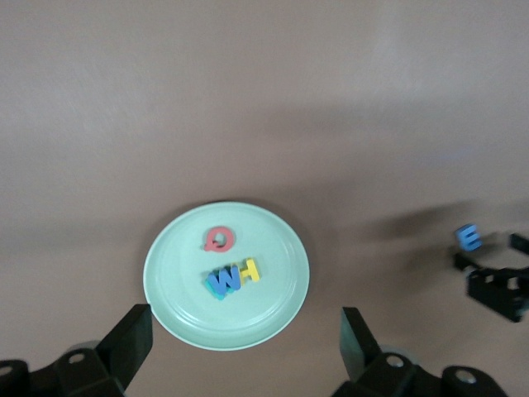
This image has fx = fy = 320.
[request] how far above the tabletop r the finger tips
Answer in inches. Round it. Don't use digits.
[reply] Nine inches.
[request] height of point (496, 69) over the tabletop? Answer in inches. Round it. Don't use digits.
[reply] Zero inches.
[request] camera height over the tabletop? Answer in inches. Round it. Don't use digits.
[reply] Fifteen inches.
